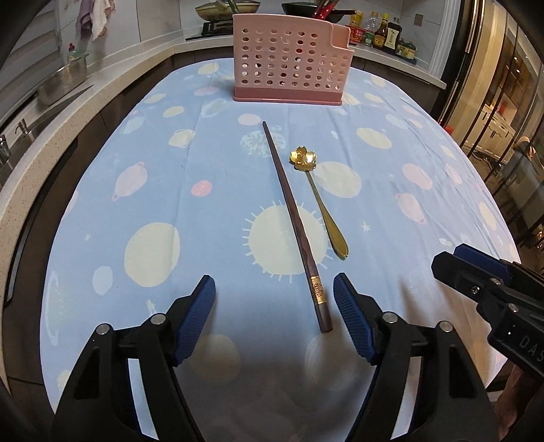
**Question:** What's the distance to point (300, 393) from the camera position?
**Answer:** 9.6 cm

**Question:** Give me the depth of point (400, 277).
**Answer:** 14.3 cm

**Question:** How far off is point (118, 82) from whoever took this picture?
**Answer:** 29.6 cm

